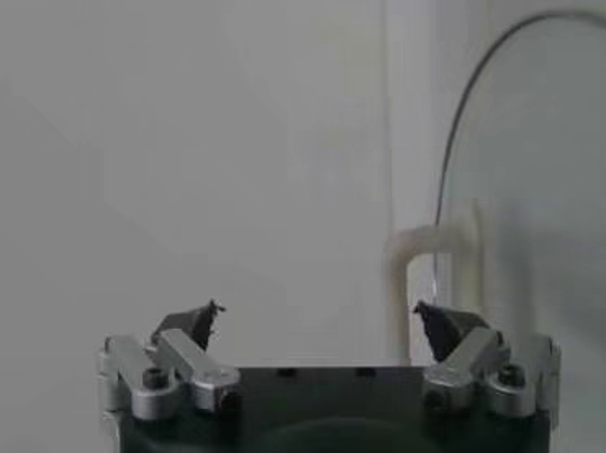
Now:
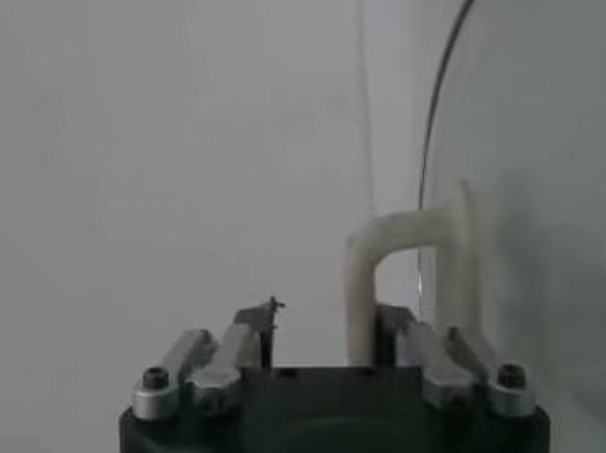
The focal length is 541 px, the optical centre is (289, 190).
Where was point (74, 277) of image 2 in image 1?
[123, 280]
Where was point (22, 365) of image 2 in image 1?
[73, 357]
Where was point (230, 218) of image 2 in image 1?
[262, 232]
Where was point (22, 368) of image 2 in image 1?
[73, 360]
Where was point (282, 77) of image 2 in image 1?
[312, 108]
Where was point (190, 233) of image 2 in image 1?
[227, 244]
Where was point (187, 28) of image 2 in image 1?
[230, 63]
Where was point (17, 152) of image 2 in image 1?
[78, 168]
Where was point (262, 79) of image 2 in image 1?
[295, 109]
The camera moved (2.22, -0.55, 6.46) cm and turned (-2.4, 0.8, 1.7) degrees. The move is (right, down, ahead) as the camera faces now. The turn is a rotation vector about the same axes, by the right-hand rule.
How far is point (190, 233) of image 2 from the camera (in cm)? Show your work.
Match in image 1: (227, 244)
Lens distortion: small
Corrected for the turn = (227, 244) rotated by (2.4, -0.8, -1.7) degrees = (221, 223)
Parallax in x = 221 - 190 = 31 px
Pixels from centre = 221 - 289 = -68 px
Depth = (focal length * move right - pixels from centre * move ahead) / parallax = (541 * 2.22 - (-68) * 6.46) / 31 = (1201.02 - (-439.28)) / 31 = 1640.3 / 31 = 52.9 cm
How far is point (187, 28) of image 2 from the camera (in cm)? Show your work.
Match in image 1: (230, 63)
Lens distortion: small
Corrected for the turn = (230, 63) rotated by (2.4, -0.8, -1.7) degrees = (218, 41)
Parallax in x = 218 - 187 = 31 px
Pixels from centre = 218 - 289 = -71 px
Depth = (focal length * move right - pixels from centre * move ahead) / parallax = (541 * 2.22 - (-71) * 6.46) / 31 = (1201.02 - (-458.66)) / 31 = 1659.68 / 31 = 53.5 cm
